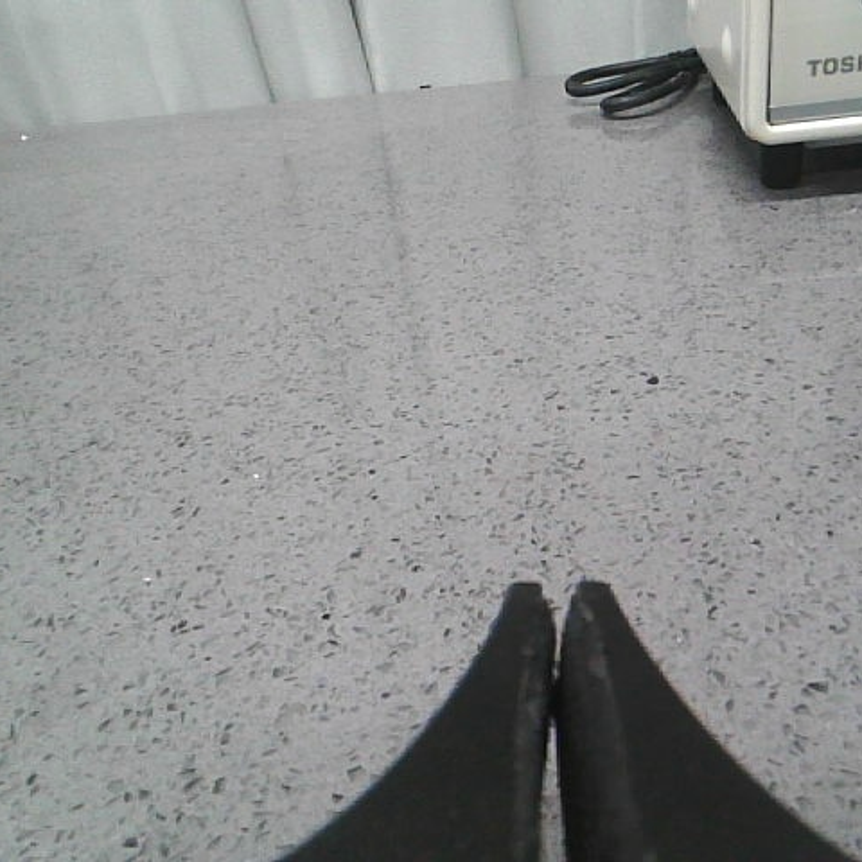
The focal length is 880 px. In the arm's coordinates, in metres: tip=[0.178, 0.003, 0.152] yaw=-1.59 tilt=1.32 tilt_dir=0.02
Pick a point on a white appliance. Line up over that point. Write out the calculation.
White appliance: pixel (805, 70)
Going straight down, the gripper lands at: (582, 858)
Gap right in the picture ≈ 0.097 m
Gap up in the picture ≈ 0.283 m
Picture right, in the arm's axes = (cos(yaw), sin(yaw)) = (cos(-1.59), sin(-1.59)) = (-0.019, -1.000)
Picture up, in the arm's axes = (-sin(yaw), cos(yaw)) = (1.000, -0.019)
Move = gap right × picture right + gap up × picture up = 0.097 × (-0.019, -1.000) + 0.283 × (1.000, -0.019) = (0.281, -0.102) m
Goal = tip + move = (0.178, 0.003) + (0.281, -0.102) = (0.459, -0.099) m
Distance to move = √(0.281² + (-0.102)²) = 0.299 m
Lined up before the move (within 0.02 m)? 0.299 ≥ 0.02, so no
